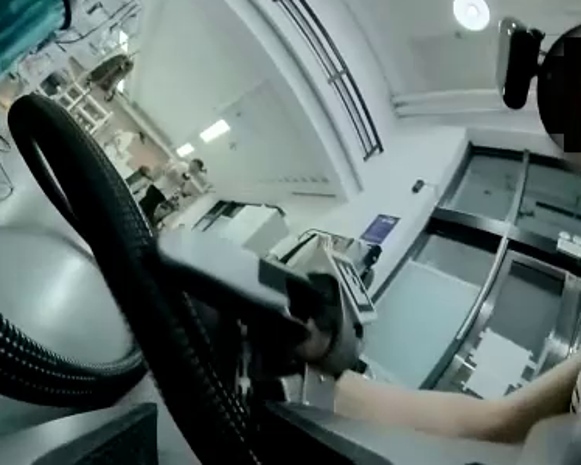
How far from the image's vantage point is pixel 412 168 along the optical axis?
354.7 centimetres

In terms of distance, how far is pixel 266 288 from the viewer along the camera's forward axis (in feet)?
0.42

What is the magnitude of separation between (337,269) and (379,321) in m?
2.62

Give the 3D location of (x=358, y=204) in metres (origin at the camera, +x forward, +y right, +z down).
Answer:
(3.519, 0.957, -0.404)

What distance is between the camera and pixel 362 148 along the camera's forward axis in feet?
13.28

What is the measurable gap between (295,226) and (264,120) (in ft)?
5.77

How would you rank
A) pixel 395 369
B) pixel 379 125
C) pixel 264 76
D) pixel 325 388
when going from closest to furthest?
pixel 325 388 → pixel 395 369 → pixel 264 76 → pixel 379 125

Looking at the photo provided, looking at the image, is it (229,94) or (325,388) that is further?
(229,94)

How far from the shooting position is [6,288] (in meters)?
0.14

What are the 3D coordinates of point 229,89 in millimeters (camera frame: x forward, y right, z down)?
(3614, -845, -2357)

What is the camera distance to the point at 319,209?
3.91 metres

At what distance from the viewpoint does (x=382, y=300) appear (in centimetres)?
263.0

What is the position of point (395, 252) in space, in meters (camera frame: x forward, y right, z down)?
(2.711, 1.181, 0.192)

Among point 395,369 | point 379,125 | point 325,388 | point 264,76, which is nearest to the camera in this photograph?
point 325,388

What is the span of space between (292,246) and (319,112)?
174.2 centimetres

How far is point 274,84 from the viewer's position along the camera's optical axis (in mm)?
2857

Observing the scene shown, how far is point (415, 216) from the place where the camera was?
2.86m

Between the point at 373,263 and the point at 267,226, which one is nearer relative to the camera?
the point at 373,263

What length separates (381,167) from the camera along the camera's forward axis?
3.94m

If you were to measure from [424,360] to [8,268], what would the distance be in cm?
264.8

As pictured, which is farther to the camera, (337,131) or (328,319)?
(337,131)

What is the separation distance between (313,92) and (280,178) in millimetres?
2195

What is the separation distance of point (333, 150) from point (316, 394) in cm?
345.4
